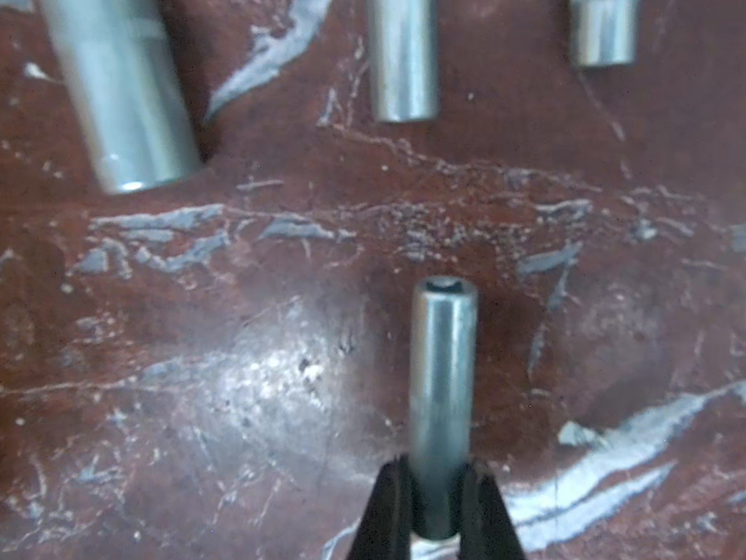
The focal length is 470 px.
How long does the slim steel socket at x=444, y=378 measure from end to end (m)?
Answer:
About 0.047 m.
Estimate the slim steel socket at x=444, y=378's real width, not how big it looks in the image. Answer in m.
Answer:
0.012 m, roughly.
